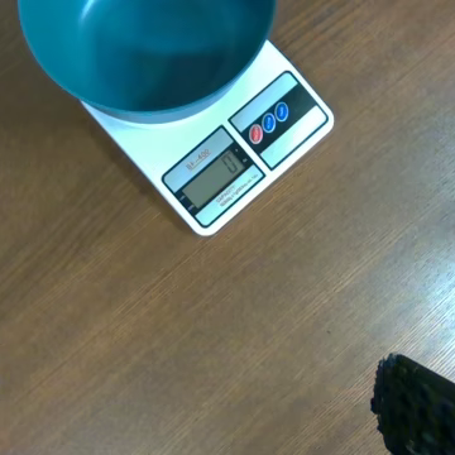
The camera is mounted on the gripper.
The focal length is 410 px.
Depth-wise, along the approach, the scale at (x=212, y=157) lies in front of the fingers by 0.26 meters.
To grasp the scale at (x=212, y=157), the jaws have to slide right.
